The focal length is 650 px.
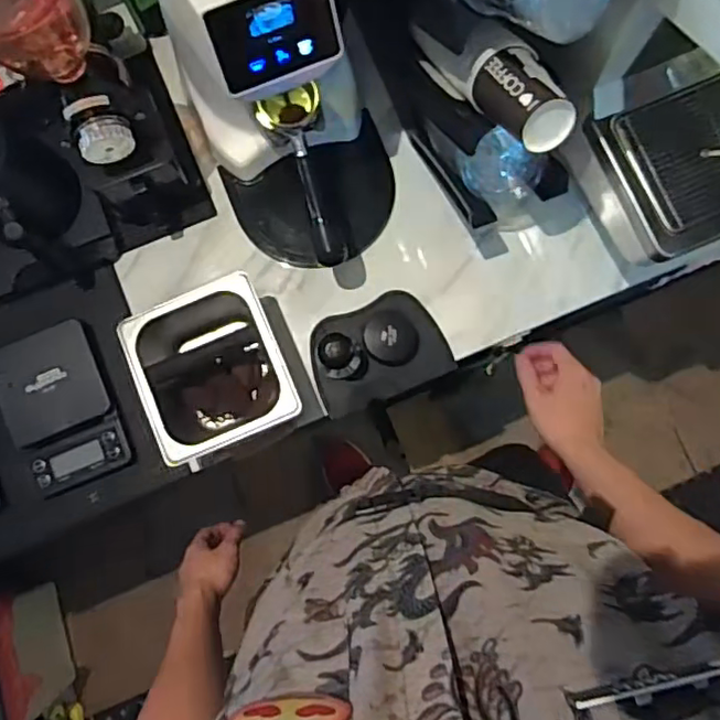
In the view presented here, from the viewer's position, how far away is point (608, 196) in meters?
0.714

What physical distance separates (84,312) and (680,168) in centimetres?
72.7

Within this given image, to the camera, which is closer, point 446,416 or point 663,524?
point 663,524

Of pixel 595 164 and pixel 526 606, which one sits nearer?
pixel 526 606

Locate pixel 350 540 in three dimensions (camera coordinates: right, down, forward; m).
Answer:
(-0.007, 0.134, 0.493)

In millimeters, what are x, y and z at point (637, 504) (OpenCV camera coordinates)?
(254, 131, 603)

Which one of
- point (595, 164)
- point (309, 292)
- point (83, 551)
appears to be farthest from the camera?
point (83, 551)

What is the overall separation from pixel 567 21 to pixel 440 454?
3.898 ft

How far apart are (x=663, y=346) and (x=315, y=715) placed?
1425 mm

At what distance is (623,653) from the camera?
0.308m

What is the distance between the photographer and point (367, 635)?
37.0cm

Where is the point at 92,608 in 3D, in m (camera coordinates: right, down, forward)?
(-0.612, 0.564, 1.504)

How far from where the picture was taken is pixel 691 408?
5.018 feet

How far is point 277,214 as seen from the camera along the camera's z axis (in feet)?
2.755

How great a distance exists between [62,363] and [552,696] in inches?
26.97

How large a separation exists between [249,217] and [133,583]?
1076 millimetres

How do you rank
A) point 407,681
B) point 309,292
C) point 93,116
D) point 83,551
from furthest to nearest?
1. point 83,551
2. point 309,292
3. point 93,116
4. point 407,681

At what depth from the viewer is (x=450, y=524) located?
0.467 m

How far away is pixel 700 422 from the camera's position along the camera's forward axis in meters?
1.526

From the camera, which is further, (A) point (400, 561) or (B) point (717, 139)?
(B) point (717, 139)

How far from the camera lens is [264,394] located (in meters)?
0.800

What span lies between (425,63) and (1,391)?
2.087 ft

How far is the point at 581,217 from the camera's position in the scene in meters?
0.841
